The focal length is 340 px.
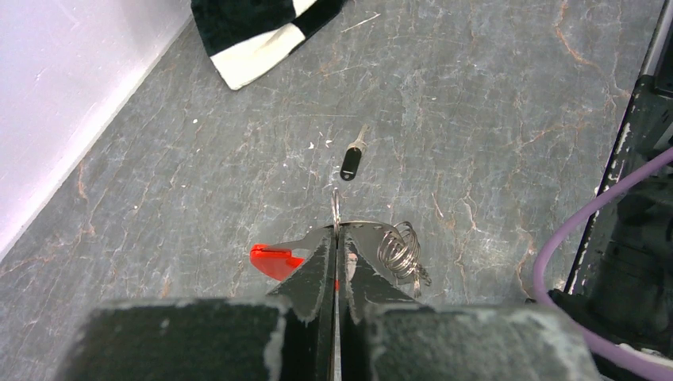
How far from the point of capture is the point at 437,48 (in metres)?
0.51

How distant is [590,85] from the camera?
44.4cm

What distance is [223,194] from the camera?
0.48m

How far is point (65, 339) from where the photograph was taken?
0.45m

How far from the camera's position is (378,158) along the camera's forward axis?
46.1 cm

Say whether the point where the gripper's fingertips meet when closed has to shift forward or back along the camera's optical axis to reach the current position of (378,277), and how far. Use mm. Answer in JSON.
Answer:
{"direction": "back", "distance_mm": 57}

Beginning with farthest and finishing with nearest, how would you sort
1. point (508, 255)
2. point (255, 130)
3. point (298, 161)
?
1. point (255, 130)
2. point (298, 161)
3. point (508, 255)

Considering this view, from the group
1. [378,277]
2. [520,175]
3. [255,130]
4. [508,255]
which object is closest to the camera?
[378,277]

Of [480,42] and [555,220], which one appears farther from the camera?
[480,42]

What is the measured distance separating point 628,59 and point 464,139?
0.789ft

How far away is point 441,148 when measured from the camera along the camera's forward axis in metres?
0.45

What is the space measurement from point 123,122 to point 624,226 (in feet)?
2.20

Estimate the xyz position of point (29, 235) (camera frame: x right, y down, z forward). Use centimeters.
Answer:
(-48.0, 6.7, 52.2)

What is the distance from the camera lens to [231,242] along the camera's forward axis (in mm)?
456

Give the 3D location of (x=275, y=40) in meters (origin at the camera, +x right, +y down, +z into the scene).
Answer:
(-0.105, -0.239, 0.540)

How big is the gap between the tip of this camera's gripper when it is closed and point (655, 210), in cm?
21.1

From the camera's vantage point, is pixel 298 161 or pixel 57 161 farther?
pixel 57 161

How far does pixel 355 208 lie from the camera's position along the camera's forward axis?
0.44 m

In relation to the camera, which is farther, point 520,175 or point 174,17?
point 174,17

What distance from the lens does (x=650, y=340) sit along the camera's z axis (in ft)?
0.74

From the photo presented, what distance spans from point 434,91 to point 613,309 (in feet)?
1.10

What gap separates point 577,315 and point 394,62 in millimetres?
398

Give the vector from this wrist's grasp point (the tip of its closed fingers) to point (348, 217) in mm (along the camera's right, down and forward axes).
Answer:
(11, 15, 290)

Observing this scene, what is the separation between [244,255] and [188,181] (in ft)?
0.50

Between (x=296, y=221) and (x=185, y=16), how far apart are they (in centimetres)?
47.5

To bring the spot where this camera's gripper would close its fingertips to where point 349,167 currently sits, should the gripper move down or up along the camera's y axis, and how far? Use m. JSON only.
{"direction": "up", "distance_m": 0.051}

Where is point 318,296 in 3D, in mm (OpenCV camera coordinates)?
(-5, 24, 79)
